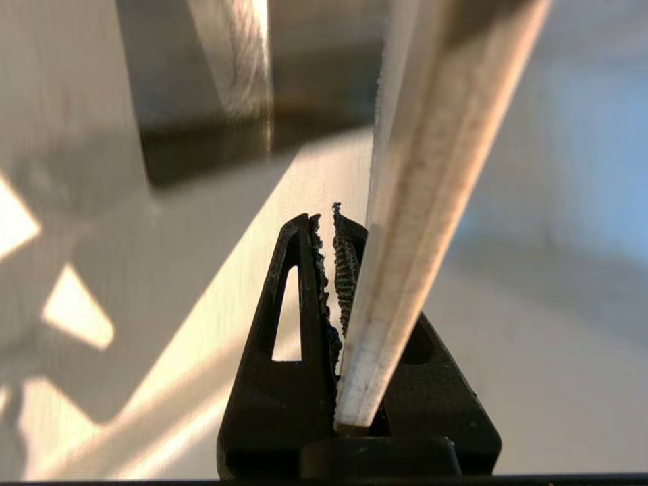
depth from camera for the spot at (624, 326)
A rough figure will do. Approximately 45 centimeters.
Which is nearer in depth, the spot at (188, 124) or the spot at (550, 366)? The spot at (188, 124).
distance from camera to the spot at (62, 322)? A rough figure will do. Approximately 27 centimeters.
Which is closer: the spot at (113, 125), the spot at (586, 332)? The spot at (113, 125).
Give the depth of the spot at (38, 425) relative to the camera. A rough figure will do. Approximately 27 centimeters.
How far would I have to move to get from the spot at (586, 332) to the spot at (550, 366) in a straight line? A rough figure will do. Approximately 8 centimeters.
